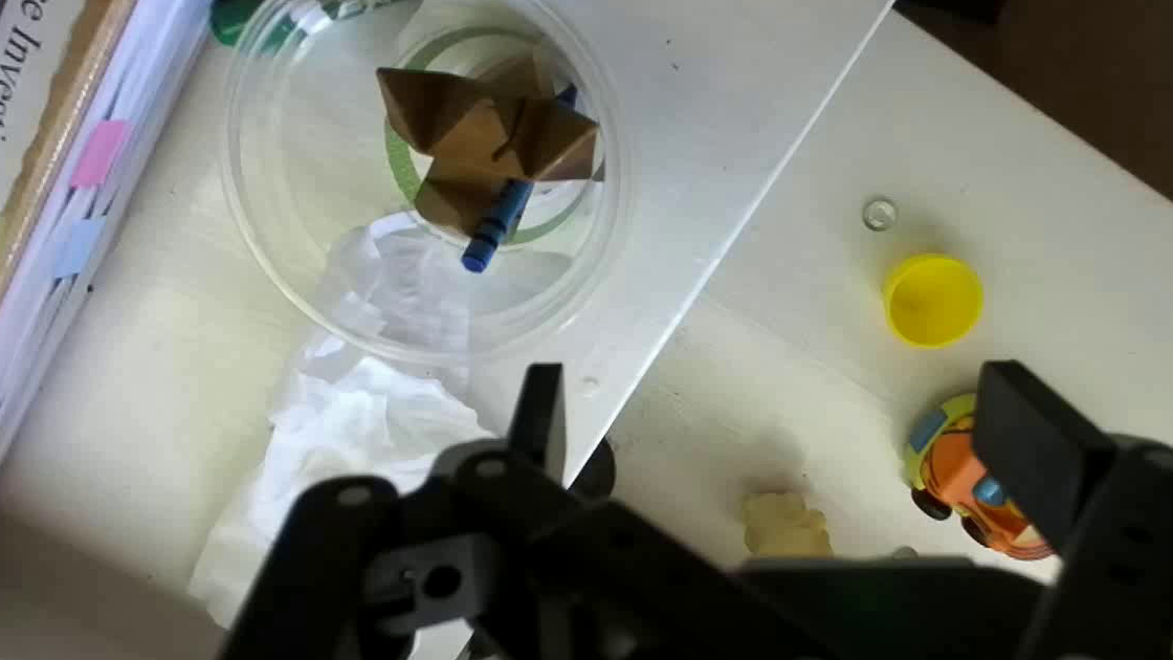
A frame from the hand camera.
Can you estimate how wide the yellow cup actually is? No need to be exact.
Looks like 63 millimetres.
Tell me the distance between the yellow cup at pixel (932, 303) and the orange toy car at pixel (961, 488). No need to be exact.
The distance is about 122 millimetres.
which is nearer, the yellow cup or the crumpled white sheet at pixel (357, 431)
The crumpled white sheet is in front.
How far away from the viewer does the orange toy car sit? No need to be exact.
The camera is 500 millimetres from the orange toy car.
